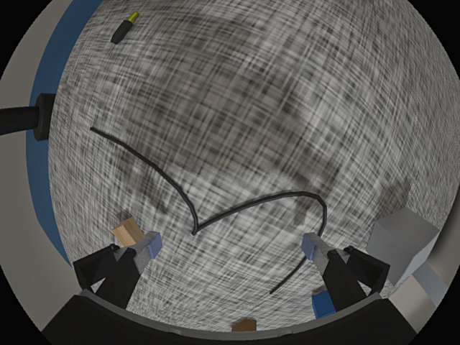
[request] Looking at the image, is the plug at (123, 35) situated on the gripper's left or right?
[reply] For the plug at (123, 35), it's left.
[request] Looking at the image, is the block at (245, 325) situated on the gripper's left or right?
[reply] For the block at (245, 325), it's right.
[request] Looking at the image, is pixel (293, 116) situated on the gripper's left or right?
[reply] For pixel (293, 116), it's right.
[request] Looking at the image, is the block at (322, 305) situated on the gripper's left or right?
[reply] For the block at (322, 305), it's right.
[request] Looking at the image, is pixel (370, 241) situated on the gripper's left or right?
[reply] For pixel (370, 241), it's right.
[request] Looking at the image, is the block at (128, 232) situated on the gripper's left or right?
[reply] For the block at (128, 232), it's left.
